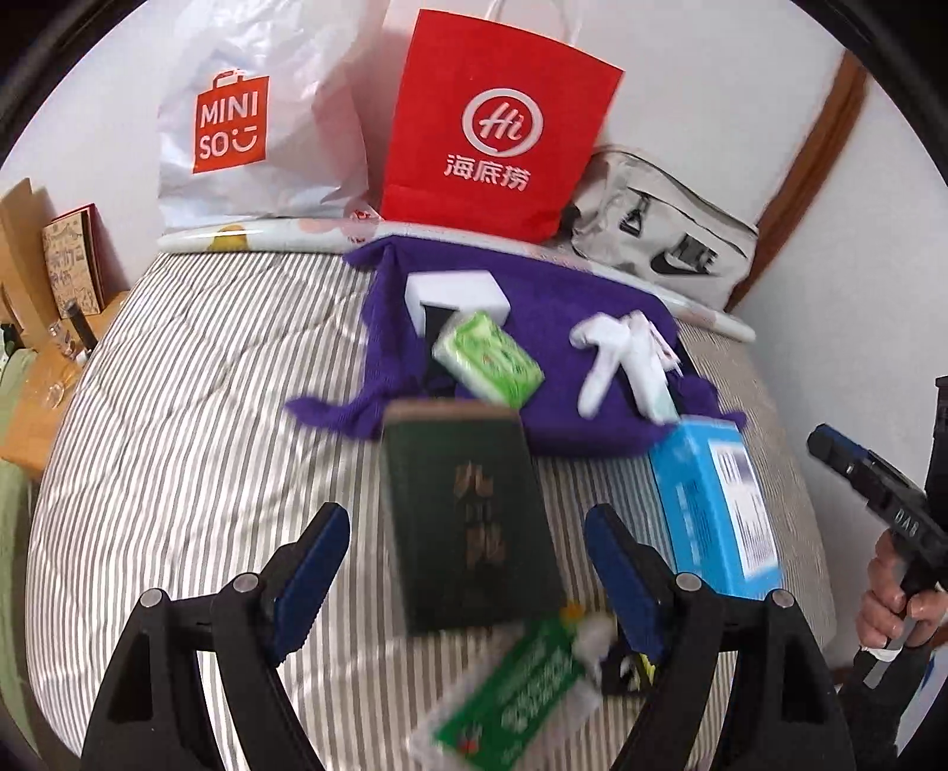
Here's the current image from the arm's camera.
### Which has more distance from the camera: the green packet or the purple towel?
The purple towel

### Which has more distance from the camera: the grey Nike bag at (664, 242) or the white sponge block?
The grey Nike bag

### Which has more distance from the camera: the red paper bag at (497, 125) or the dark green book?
The red paper bag

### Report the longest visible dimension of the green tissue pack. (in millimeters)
82 millimetres

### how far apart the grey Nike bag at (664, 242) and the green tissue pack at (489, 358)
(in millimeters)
348 millimetres

